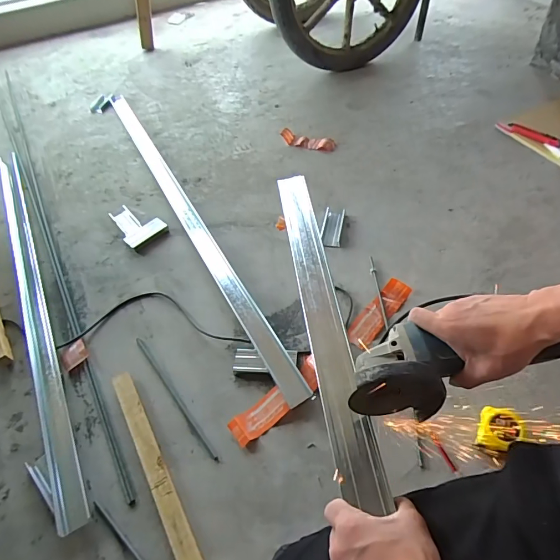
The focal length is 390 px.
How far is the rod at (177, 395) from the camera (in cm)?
75.3
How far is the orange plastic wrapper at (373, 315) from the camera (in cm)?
82.2
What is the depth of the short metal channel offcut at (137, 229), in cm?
106.6
